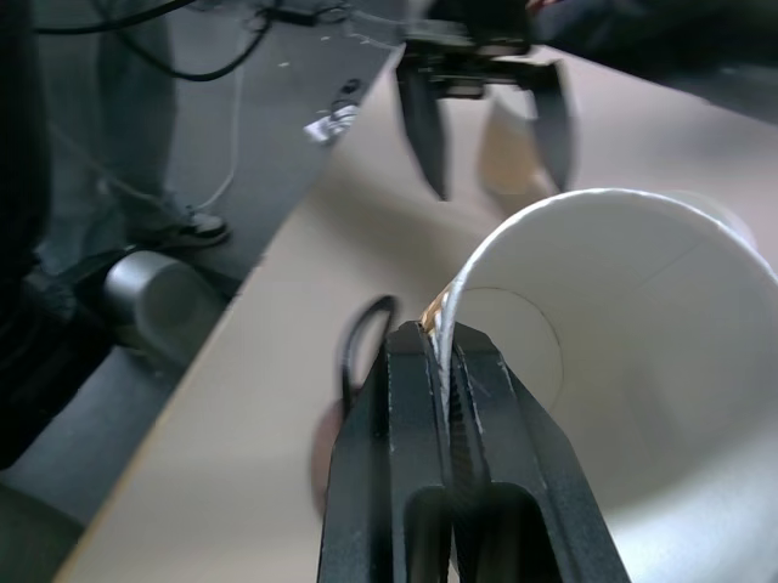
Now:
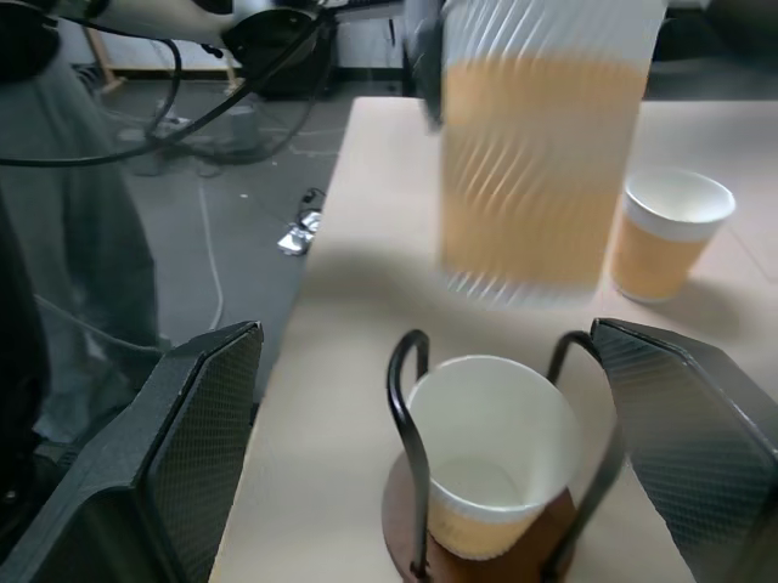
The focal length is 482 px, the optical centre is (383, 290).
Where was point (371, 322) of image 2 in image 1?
[365, 257]
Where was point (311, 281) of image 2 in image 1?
[321, 197]
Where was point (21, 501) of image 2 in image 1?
[3, 320]
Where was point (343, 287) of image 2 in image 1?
[350, 213]
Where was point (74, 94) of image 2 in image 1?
out of view
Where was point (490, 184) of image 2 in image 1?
moved
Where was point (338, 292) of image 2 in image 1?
[344, 217]
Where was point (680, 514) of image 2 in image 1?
on the gripper
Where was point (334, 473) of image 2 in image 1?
[289, 389]
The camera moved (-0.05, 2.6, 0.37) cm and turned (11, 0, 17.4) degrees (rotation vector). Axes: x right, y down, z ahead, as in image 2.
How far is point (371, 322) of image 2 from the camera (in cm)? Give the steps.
In image 1: (365, 257)
Lens distortion: small
Corrected for the turn = (365, 257) rotated by (-11, 0, -17.4) degrees = (370, 355)
Shift in y = 355 − 322 = 33 px
Pixels from centre = 355 − 290 = 65 px
Depth = (focal length × move down − pixels from centre × move ahead) / shift = (482 × 2.6 − 65 × 0.37) / 33 = (1253.2 − 24.05) / 33 = 1229.15 / 33 = 37.2 cm
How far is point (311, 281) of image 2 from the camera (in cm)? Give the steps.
In image 1: (321, 197)
Lens distortion: small
Corrected for the turn = (321, 197) rotated by (-11, 0, -17.4) degrees = (311, 312)
Shift in y = 312 − 281 = 31 px
Pixels from centre = 312 − 290 = 22 px
Depth = (focal length × move down − pixels from centre × move ahead) / shift = (482 × 2.6 − 22 × 0.37) / 31 = (1253.2 − 8.14) / 31 = 1245.06 / 31 = 40.2 cm
